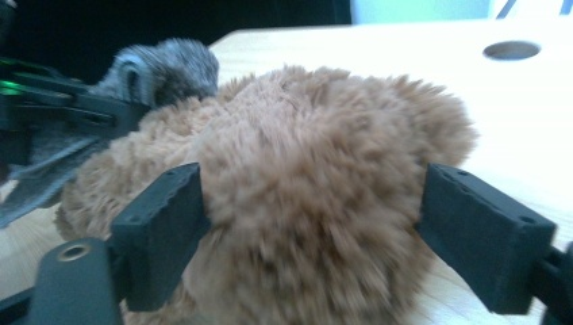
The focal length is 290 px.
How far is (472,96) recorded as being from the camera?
0.904 feet

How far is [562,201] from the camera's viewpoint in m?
0.178

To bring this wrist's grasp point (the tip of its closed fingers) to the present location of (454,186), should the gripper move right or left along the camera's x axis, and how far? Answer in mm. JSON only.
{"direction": "right", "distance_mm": 37}

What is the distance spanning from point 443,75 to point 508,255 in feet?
0.985

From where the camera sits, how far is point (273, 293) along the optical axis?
85 mm

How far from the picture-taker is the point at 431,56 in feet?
1.157

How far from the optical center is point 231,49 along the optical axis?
60.5 centimetres

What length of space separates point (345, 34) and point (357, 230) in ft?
1.530

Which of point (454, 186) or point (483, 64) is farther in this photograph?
point (483, 64)

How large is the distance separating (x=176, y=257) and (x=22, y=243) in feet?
1.132

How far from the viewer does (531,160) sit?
0.206 meters

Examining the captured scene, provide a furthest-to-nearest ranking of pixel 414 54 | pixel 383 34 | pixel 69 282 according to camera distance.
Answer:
pixel 383 34 → pixel 414 54 → pixel 69 282

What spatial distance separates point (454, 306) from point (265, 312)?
121 mm

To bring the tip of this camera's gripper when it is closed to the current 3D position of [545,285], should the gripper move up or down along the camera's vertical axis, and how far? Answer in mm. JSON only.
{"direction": "down", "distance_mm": 20}

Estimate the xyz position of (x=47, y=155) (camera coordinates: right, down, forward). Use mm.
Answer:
(-142, -4, 174)

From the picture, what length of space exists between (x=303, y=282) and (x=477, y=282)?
0.045m

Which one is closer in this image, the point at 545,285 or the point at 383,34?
the point at 545,285

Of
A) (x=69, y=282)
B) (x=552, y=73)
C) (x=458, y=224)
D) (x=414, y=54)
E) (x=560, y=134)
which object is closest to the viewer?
(x=69, y=282)

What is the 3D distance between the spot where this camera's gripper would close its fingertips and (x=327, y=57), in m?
0.363

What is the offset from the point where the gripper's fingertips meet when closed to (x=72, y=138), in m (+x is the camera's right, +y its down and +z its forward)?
(-0.139, -0.021, 0.065)

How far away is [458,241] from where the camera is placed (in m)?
0.078

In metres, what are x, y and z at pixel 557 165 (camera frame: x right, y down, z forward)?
(0.183, 0.003, 0.197)

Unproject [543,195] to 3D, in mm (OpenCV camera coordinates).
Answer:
(163, 21, 185)

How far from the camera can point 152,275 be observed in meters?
0.060

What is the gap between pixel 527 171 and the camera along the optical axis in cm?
20.1

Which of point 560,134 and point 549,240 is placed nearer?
point 549,240

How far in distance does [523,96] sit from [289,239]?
280mm
